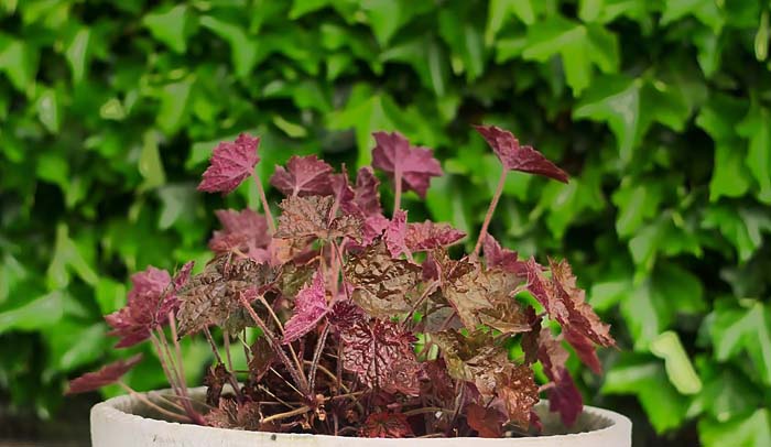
Which of the plant foliage clump or the reddish-brown leaf at [560, 379] is the shorter distance from the camera? -> the plant foliage clump
Which of the plant stem at [277, 347] or the green-tinged leaf at [573, 48] is the shorter distance from the camera? -> the plant stem
I'd like the distance from the camera to the reddish stem at [490, 211]. -> approx. 85.3 centimetres
From the image, estimate how long the reddish-brown leaf at [560, 379] really is. -> approx. 6.3 centimetres
What width must the gripper clear to close on the green-tinged leaf at [573, 48]? -> approx. 8.3 centimetres
How long is the wilted leaf at [221, 294], as best you can tell? -> approx. 6.1 centimetres
Checking: how far is the wilted leaf at [221, 294] from my camera right now? -> approx. 79.0 centimetres
